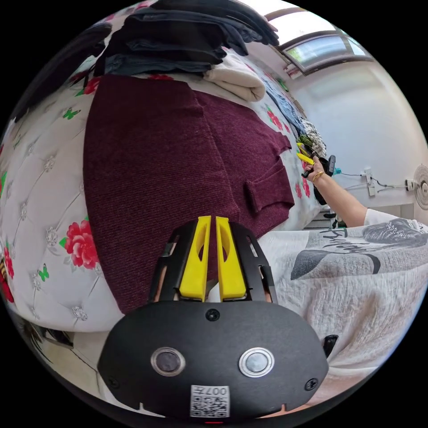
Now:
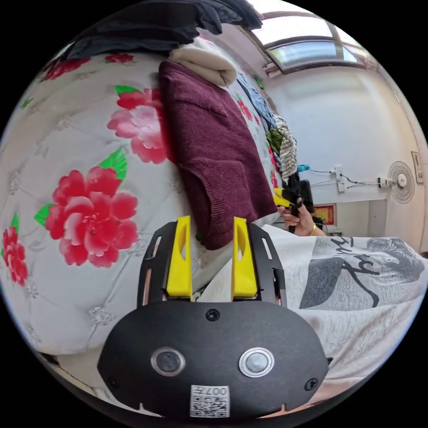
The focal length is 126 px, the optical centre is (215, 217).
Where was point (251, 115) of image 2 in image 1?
[281, 124]
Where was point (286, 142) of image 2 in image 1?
[316, 147]
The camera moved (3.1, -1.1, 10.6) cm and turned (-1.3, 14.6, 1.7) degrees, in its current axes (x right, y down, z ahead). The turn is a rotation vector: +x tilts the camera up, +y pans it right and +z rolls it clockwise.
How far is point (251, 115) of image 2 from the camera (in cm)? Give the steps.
Match in image 1: (281, 124)
Lens distortion: too large to triangulate
Depth by eye: about 69.2 cm
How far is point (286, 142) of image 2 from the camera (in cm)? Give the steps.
Match in image 1: (316, 147)
Lens distortion: too large to triangulate
Depth by eye: about 90.2 cm
